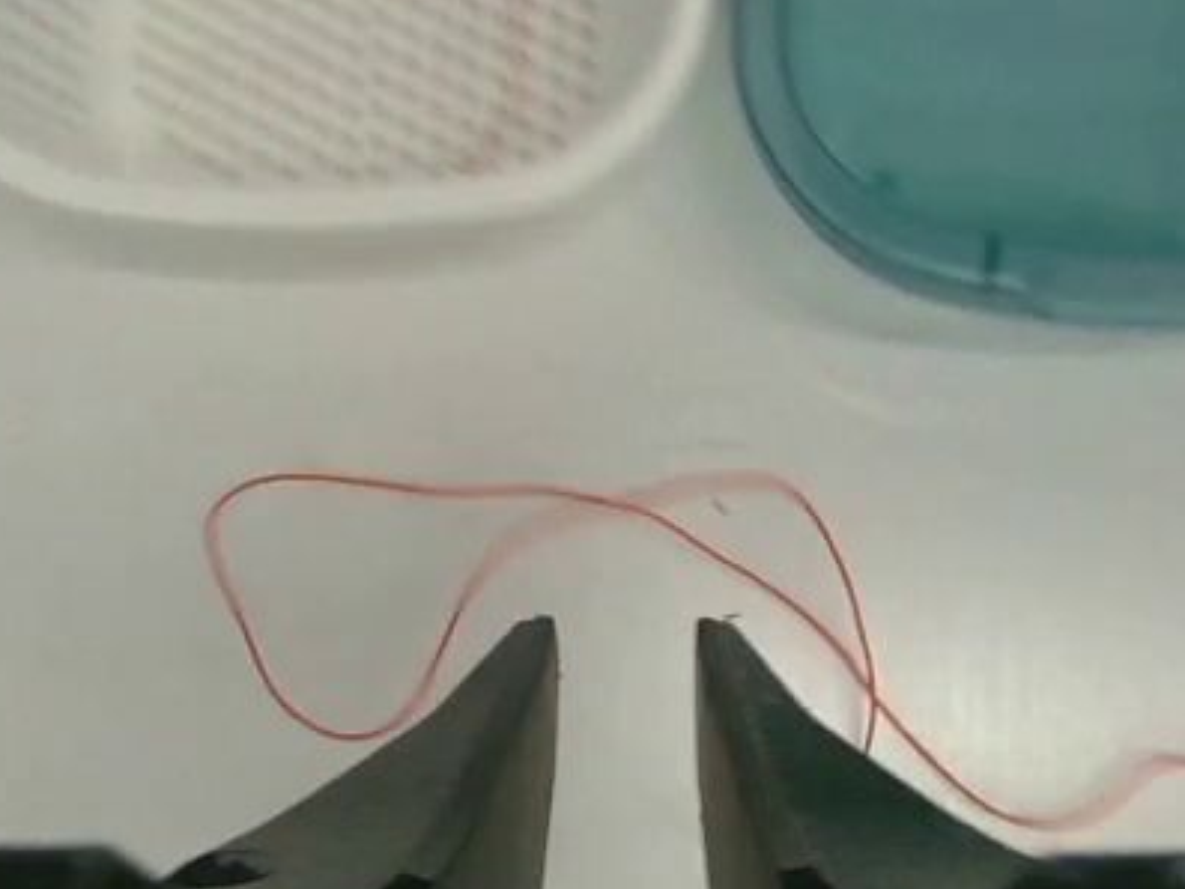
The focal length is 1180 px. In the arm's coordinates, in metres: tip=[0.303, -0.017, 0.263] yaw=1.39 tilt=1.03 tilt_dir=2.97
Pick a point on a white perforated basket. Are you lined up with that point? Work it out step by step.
White perforated basket: at (264, 1)
Where the gripper would land if lowered straight down: (604, 685)
Error right in the picture ≈ -0.123 m
Error up in the picture ≈ 0.252 m
Picture right, in the arm's axes = (cos(yaw), sin(yaw)) = (cos(1.39), sin(1.39)) = (0.180, 0.984)
Picture up, in the arm's axes = (-sin(yaw), cos(yaw)) = (-0.984, 0.180)
Move = error right * picture right + error up * picture up = -0.123 * (0.180, 0.984) + 0.252 * (-0.984, 0.180) = (-0.270, -0.076) m
Goal = tip + move = (0.303, -0.017) + (-0.270, -0.076) = (0.033, -0.093) m
Length of the move = sqrt((-0.270)^2 + (-0.076)^2) = 0.280 m
Lined up (within 0.02 m)? 0.280 >= 0.02, so no
